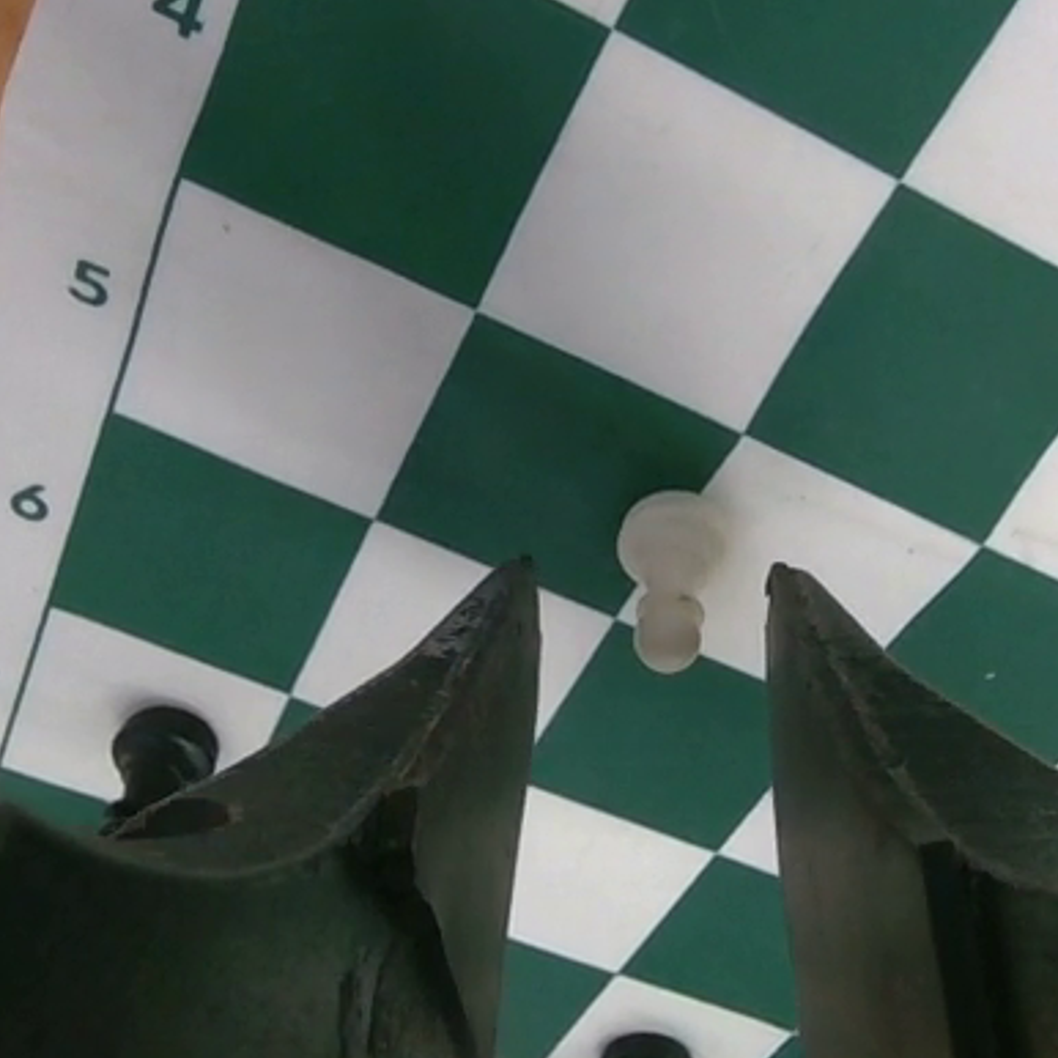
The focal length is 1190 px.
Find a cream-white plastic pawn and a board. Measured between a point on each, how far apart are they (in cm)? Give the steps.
Cream-white plastic pawn: at (670, 538), depth ≈ 16.0 cm
Board: at (782, 146), depth ≈ 13.6 cm
Gap across the image ≈ 4.8 cm
Depth gap = 16.0 − 13.6 = 2.4 cm
Total distance = √(gap across the image² + depth gap²) = √(4.8² + 2.4²) = 5.4 cm
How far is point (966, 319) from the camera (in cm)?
14.6
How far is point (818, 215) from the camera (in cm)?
14.0
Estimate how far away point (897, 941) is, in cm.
7.3
